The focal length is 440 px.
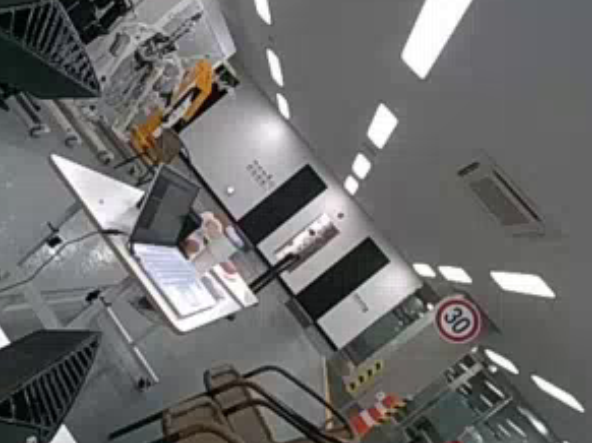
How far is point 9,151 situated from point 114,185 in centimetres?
180.0

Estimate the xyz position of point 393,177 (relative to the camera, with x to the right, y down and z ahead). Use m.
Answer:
(1.407, -0.641, 6.569)

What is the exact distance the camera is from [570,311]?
4.700 m

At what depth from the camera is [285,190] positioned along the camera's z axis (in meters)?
8.926

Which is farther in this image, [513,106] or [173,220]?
[513,106]

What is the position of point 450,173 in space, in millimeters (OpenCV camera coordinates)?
(1616, -507, 4787)

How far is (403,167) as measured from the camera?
5900 mm

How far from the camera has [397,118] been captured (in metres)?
4.937

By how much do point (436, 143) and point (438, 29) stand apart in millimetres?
1712

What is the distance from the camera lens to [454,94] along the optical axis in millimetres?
3642

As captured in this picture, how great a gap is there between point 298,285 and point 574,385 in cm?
486.5

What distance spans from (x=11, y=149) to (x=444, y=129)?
3.591m

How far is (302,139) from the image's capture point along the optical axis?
8811 mm

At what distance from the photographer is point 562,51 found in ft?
8.030

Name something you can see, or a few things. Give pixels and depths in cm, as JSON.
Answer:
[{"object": "dimmer grey ceiling", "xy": [572, 153], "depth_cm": 296.0}]

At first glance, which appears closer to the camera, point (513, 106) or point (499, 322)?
point (513, 106)

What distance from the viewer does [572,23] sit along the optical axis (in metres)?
2.262

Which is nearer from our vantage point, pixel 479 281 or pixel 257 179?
pixel 479 281
